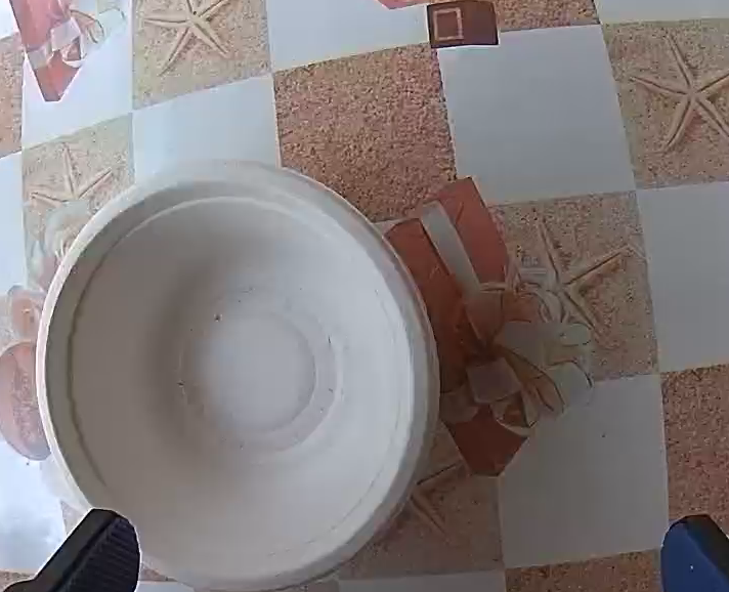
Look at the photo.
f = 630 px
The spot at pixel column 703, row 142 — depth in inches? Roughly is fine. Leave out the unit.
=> 8
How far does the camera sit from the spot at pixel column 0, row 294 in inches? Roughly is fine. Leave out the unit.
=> 10
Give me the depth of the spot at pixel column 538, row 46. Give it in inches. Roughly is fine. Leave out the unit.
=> 9
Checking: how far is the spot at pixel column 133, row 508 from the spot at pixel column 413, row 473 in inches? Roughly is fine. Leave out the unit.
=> 4
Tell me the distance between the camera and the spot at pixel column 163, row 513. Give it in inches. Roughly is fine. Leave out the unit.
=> 8
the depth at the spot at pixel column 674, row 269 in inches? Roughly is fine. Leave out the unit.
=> 8
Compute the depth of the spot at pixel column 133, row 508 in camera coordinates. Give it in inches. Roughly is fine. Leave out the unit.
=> 8
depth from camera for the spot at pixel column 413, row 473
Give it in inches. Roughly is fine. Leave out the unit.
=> 7
